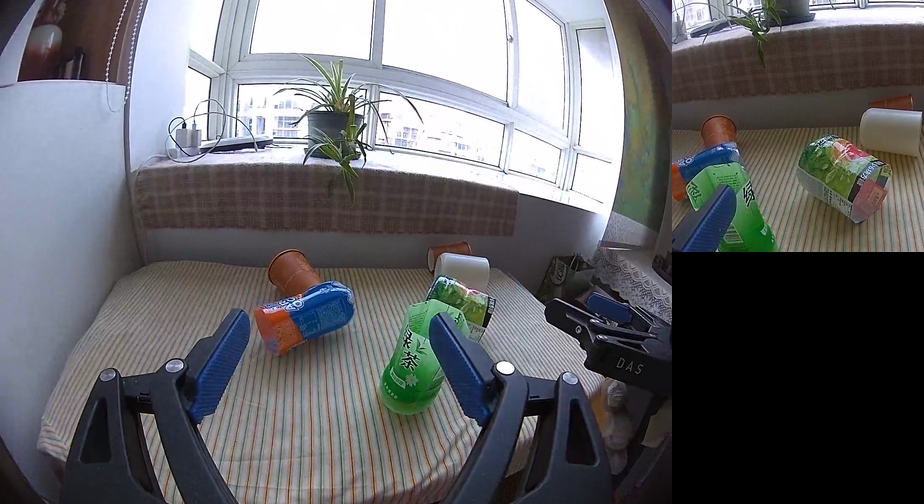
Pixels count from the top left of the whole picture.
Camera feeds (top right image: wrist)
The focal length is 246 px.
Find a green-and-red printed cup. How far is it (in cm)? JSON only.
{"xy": [844, 178], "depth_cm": 26.1}
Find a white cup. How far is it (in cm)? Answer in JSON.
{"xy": [891, 131], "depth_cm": 37.1}
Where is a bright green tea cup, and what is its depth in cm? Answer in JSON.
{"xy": [740, 222], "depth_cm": 19.2}
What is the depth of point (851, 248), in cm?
25.1
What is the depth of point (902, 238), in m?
0.255
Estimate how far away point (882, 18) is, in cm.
53.9
